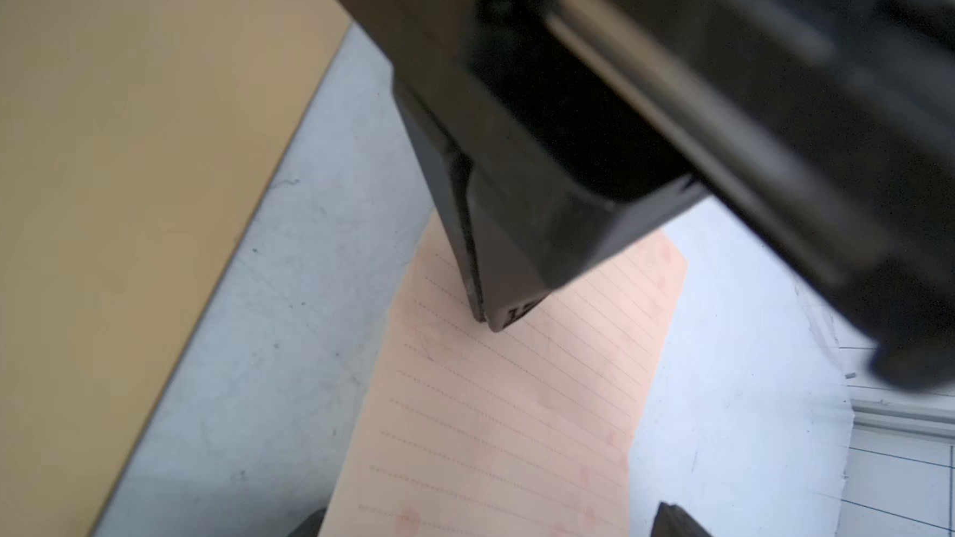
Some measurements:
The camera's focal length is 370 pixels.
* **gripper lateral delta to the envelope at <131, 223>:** left: 7.5 cm
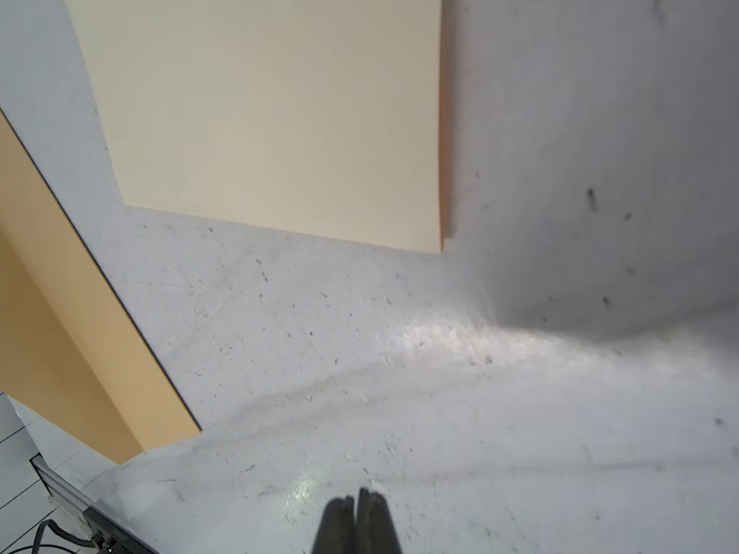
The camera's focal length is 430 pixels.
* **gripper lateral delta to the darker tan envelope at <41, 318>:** left: 23.6 cm
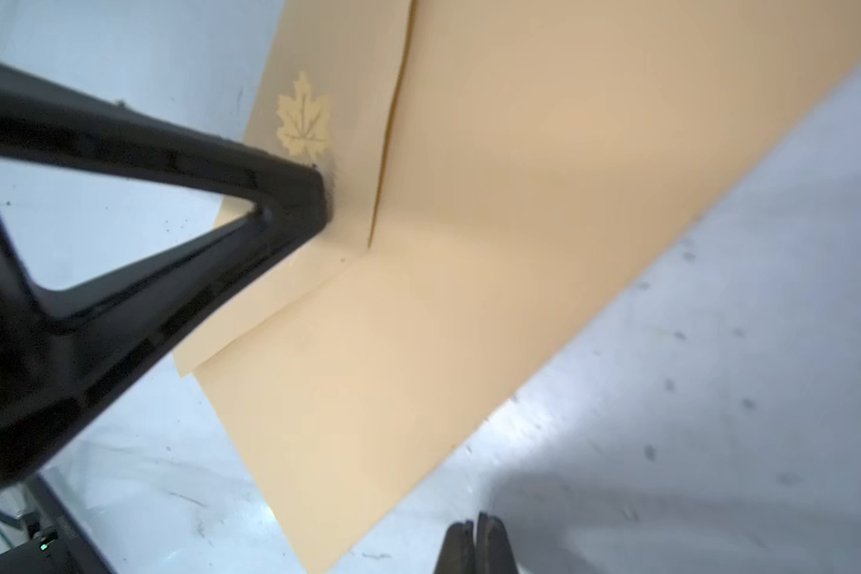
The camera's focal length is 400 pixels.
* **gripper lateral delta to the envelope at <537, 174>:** right: 1.1 cm
